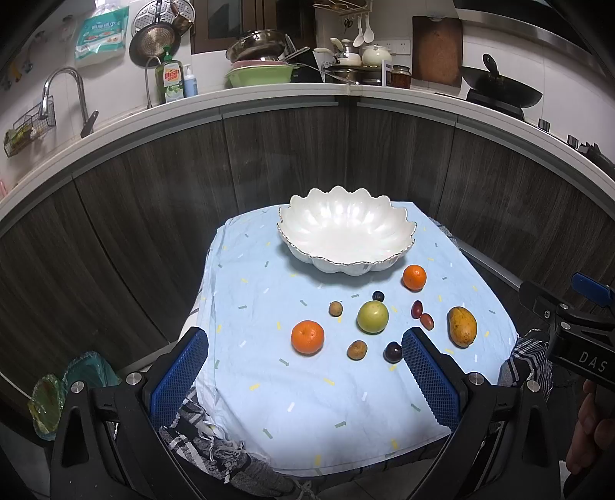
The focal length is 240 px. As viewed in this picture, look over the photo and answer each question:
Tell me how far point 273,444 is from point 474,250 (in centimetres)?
67.0

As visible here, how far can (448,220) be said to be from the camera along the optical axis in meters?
0.587

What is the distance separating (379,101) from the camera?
1.879 ft

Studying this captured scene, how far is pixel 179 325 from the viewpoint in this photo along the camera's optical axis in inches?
28.36

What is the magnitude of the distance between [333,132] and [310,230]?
0.413 meters

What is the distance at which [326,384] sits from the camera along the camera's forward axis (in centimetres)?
27.8

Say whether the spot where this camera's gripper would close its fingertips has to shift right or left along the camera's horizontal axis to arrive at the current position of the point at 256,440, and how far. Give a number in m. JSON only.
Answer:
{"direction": "left", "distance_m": 0.057}

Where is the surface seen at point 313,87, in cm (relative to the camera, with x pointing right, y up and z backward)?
(2.5, 49.9, -54.5)

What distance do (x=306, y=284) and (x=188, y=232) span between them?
0.380m

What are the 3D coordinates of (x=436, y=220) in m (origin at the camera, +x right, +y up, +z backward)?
(0.396, 0.123, -0.621)

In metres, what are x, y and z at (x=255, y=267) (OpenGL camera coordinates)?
(-0.096, -0.011, -0.455)

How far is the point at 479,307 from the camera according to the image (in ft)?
1.131

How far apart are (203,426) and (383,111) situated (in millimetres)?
833

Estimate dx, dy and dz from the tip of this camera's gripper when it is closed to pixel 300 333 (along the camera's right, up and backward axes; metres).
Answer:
(-0.005, -0.061, -0.175)

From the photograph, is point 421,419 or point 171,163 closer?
point 421,419

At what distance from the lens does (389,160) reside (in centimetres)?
66.6

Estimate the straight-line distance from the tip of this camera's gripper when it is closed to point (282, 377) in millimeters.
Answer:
200

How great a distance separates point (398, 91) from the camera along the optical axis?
0.491m

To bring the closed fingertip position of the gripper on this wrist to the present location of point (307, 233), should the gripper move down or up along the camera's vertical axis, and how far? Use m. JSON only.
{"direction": "up", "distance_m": 0.096}

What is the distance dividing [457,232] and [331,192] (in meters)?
0.387

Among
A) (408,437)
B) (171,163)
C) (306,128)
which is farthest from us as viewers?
(306,128)

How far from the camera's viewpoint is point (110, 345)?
553 mm

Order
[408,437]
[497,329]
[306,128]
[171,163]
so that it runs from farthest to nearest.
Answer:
1. [306,128]
2. [171,163]
3. [497,329]
4. [408,437]

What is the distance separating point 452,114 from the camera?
423 mm

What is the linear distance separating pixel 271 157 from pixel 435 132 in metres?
0.466

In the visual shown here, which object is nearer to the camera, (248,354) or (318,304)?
(248,354)

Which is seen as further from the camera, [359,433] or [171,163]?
[171,163]
